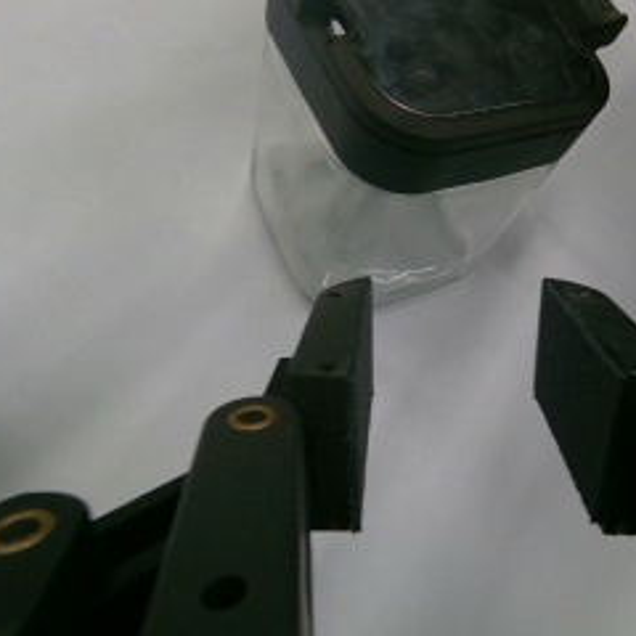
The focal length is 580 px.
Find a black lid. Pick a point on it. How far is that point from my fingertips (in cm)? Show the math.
Where the fingertips would meet: at (451, 328), depth ≈ 11.2 cm
Black lid: at (451, 86), depth ≈ 12.9 cm
Forward = object depth − fingertip depth = 12.9 − 11.2 = 1.7 cm
Right of the fingertips ≈ 0.2 cm
Down from the fingertips ≈ -5.4 cm
Distance = √(forward² + right² + down²) = √(1.7² + 0.2² + (-5.4)²) = 5.7 cm
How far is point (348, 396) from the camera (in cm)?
7.8
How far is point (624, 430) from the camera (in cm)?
7.4
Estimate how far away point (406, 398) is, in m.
0.184
